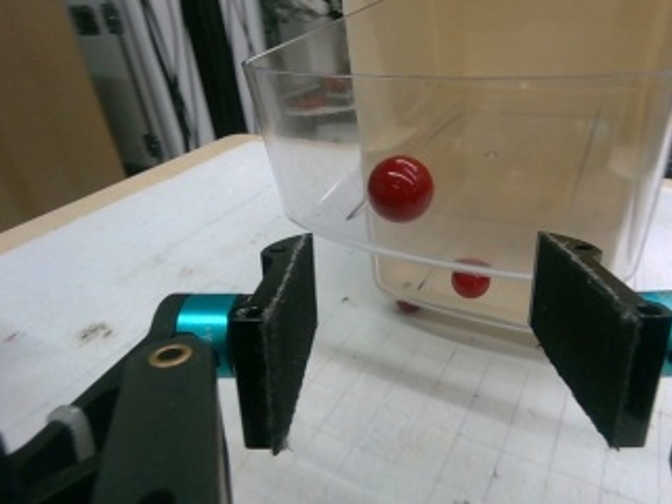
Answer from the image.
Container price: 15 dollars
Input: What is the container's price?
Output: The container's price is 15 dollars.
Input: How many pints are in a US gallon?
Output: Eight pints
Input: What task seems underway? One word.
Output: Grasping
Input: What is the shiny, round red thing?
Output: It is a glossy red ball.
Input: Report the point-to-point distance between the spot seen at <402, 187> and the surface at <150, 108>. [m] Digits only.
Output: 2.200
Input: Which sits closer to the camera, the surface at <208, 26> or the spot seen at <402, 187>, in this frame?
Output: spot seen at <402, 187>
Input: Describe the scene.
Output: Two black gripper jaws with teal parts reach over a worn white tabletop. In front of them is a clear plastic container with a shiny red ball, and more red is visible lower down. Tan panels and some equipment are in the background.
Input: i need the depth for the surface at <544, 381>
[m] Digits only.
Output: 0.215
